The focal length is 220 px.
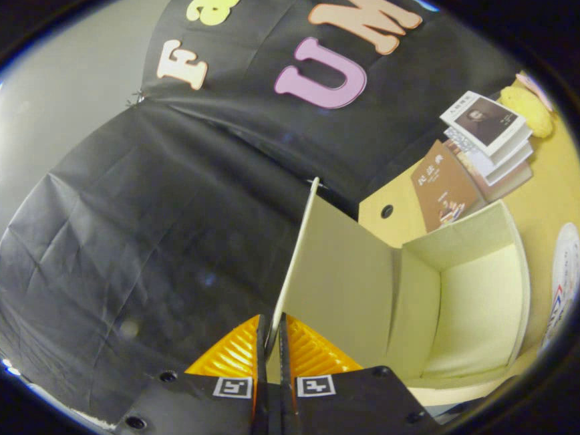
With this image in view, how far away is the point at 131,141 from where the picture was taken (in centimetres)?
70.2

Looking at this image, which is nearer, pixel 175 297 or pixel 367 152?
pixel 175 297

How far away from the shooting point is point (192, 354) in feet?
1.645

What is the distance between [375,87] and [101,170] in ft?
3.578

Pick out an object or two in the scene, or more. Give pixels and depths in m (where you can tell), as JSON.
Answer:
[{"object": "pale grey wall", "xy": [75, 77]}, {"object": "black cloth wall", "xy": [142, 217], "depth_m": 0.620}]

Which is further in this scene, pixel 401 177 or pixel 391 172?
pixel 391 172

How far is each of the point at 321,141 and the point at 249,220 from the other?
1.673 ft

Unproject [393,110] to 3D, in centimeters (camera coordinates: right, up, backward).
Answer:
(40.9, 48.5, -69.4)

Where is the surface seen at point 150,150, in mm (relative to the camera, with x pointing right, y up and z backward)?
(-568, 334, -734)

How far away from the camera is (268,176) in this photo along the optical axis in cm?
94.9

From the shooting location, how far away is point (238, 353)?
8.6 centimetres

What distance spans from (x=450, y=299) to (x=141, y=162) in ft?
3.500

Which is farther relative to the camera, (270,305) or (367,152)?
(367,152)

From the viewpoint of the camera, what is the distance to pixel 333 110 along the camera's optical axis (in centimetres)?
78.7

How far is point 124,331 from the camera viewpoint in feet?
1.386

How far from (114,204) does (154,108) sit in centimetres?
64.6

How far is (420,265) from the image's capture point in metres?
0.340

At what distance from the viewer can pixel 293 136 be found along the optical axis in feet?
3.092
